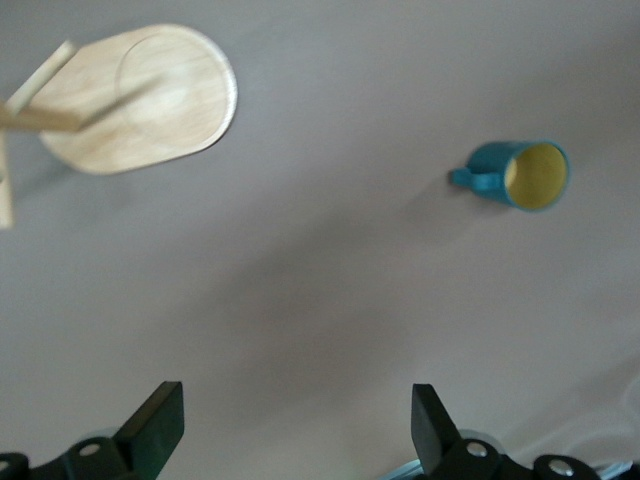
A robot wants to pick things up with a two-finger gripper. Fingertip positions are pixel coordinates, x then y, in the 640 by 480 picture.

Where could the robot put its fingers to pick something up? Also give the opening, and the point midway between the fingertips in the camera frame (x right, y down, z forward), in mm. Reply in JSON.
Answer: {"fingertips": [[497, 206], [535, 136]], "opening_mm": 90, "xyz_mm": [227, -85, 453]}

